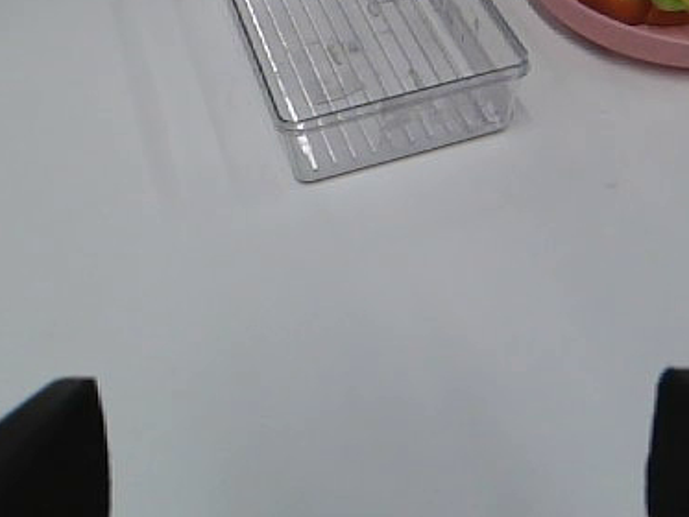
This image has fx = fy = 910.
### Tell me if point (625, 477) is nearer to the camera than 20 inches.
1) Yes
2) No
1) Yes

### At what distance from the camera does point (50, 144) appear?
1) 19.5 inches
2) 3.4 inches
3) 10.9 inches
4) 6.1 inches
1) 19.5 inches

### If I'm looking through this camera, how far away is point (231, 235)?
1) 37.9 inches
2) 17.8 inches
2) 17.8 inches

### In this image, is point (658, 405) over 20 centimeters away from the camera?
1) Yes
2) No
2) No

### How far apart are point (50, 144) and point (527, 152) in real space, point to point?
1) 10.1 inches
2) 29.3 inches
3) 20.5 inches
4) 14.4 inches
1) 10.1 inches

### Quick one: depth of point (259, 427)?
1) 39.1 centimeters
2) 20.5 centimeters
1) 39.1 centimeters

